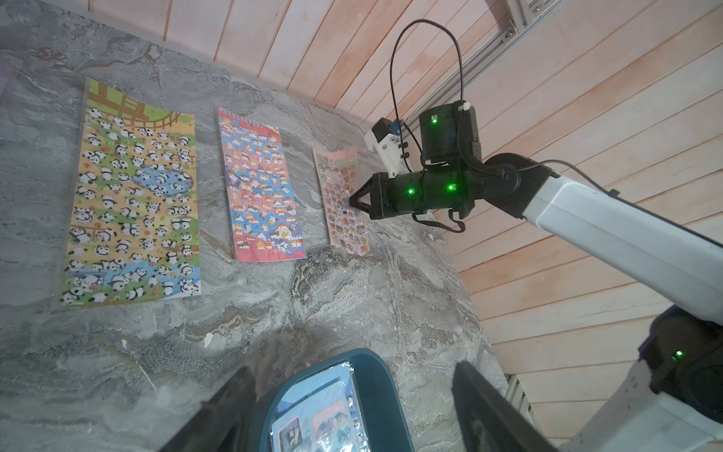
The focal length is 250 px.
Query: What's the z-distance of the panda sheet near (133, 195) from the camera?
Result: 10.0 inches.
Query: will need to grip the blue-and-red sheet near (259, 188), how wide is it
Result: 3.6 inches.
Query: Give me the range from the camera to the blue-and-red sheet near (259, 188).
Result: 14.0 inches.
